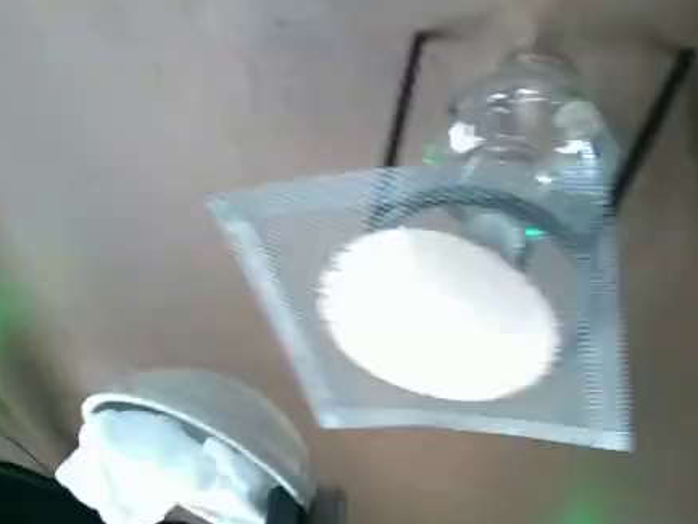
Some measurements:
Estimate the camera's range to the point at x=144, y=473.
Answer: About 5.7 inches from the camera.
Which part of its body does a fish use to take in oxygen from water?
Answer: Most fish use their gills to take in oxygen from water.
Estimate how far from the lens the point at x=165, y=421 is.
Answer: Somewhere near 5.8 inches.
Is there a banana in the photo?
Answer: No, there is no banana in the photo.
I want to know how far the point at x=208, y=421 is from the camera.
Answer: I'd estimate 5.5 inches.
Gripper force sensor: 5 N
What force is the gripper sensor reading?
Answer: The gripper force sensor reads 5 N.
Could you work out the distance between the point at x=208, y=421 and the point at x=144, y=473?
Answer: Best guess: 0.9 inches.
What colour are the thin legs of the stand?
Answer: The legs of the stand are black.
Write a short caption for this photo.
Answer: A square of mesh with a bright white round centre sits on a black stand near a clear glass vessel.
